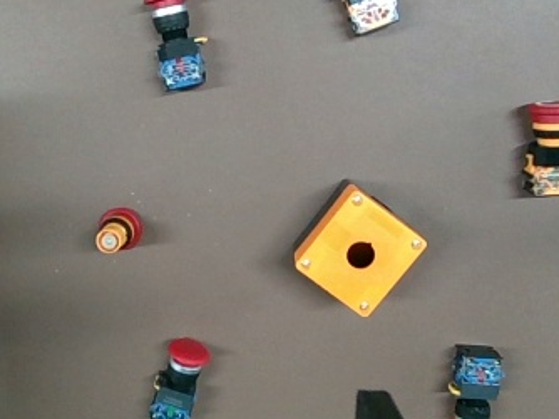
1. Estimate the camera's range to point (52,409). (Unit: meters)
0.603 m.
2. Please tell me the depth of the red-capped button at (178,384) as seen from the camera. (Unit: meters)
That's 0.573 m.
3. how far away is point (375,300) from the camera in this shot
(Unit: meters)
That's 0.519 m.
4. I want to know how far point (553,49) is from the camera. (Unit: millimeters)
Roughly 544 mm from the viewpoint.
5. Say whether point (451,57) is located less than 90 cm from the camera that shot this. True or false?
True.
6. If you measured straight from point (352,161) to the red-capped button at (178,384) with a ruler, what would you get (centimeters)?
That's roughly 24.8 cm.
